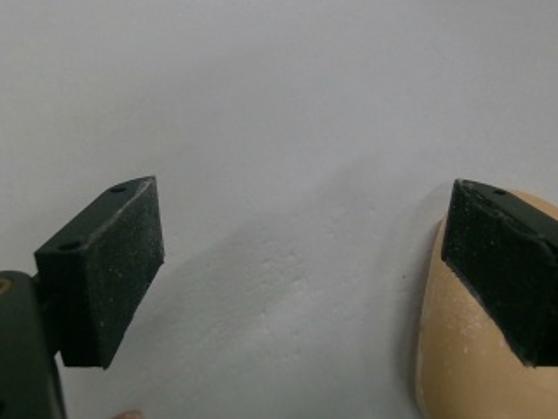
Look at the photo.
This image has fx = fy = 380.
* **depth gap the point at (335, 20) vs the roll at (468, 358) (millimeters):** 72
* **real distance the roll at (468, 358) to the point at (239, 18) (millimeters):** 166
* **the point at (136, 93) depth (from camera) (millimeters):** 154
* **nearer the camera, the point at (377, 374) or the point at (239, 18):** point at (377, 374)
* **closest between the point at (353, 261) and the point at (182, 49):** point at (353, 261)
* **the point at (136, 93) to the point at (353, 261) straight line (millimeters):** 109
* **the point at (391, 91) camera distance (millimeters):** 171
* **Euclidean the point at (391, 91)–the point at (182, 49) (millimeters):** 95
